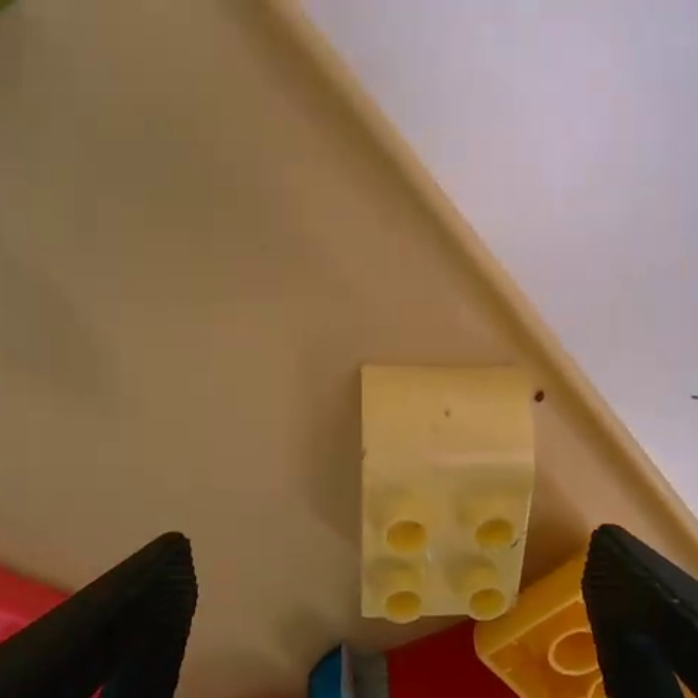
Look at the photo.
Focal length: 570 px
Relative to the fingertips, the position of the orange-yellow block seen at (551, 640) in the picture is lower.
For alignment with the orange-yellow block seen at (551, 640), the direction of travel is right.
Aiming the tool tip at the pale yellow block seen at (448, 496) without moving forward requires 1.1 centimeters right and 0.2 centimeters up.
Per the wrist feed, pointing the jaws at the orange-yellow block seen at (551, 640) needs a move down.
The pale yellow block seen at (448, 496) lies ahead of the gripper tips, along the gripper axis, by 1.4 centimeters.
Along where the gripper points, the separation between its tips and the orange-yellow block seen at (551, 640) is 1.0 centimeters.
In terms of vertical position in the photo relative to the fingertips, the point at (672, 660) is further down.
